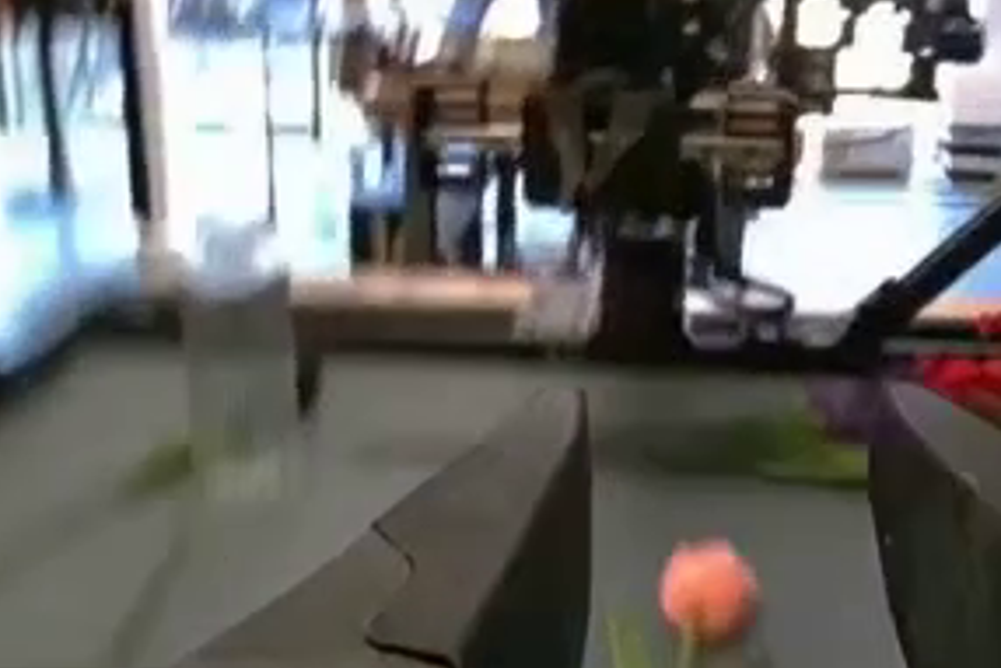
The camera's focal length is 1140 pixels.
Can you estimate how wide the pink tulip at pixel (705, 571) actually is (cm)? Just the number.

3.7

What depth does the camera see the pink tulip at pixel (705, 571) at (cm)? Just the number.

45.8

